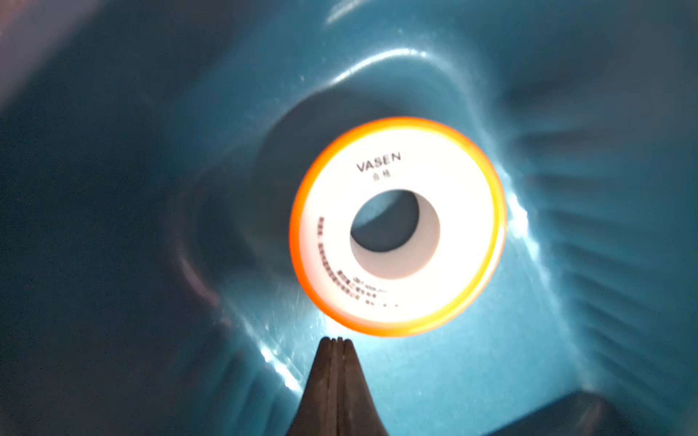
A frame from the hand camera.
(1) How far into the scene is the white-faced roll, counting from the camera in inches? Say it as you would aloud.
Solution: three inches
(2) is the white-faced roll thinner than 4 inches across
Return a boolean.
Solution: true
